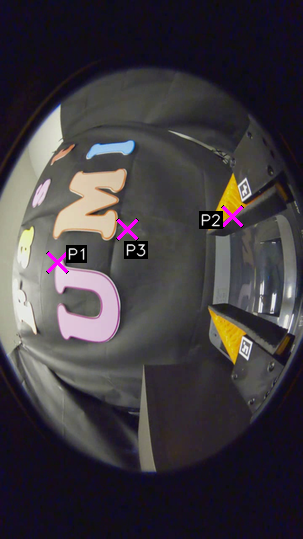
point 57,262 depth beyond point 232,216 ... 280 millimetres.
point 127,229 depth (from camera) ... 426 millimetres.
